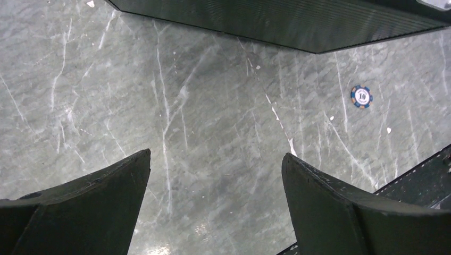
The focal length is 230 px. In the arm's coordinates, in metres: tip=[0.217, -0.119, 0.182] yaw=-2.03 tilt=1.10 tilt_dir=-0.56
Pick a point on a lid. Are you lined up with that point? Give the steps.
Lid: pixel (266, 21)
Spot straight below the gripper: (196, 166)
Gap right in the image ≈ 0.061 m
Gap up in the image ≈ 0.150 m
Image right, in the arm's axes = (cos(yaw), sin(yaw)) = (cos(-2.03), sin(-2.03)) = (-0.443, -0.896)
Image up, in the arm's axes = (-sin(yaw), cos(yaw)) = (0.896, -0.443)
Move = gap right × image right + gap up × image up = 0.061 × (-0.443, -0.896) + 0.150 × (0.896, -0.443) = (0.107, -0.121) m
Target = tip + move = (0.217, -0.119) + (0.107, -0.121) = (0.324, -0.240) m
Length of the move = √(0.107² + (-0.121)²) = 0.162 m
Lined up (within 0.02 m)? 0.162 ≥ 0.02, so no
